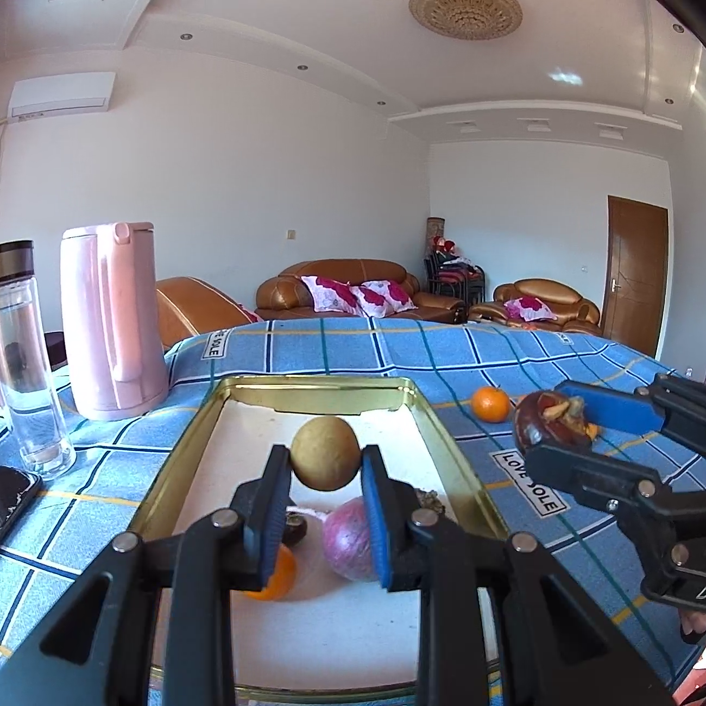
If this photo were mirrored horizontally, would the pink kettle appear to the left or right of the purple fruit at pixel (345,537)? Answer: right
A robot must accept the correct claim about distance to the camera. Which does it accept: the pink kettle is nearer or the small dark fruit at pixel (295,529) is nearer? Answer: the small dark fruit is nearer
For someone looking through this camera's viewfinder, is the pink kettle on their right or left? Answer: left
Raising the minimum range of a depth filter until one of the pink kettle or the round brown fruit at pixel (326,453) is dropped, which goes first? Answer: the round brown fruit
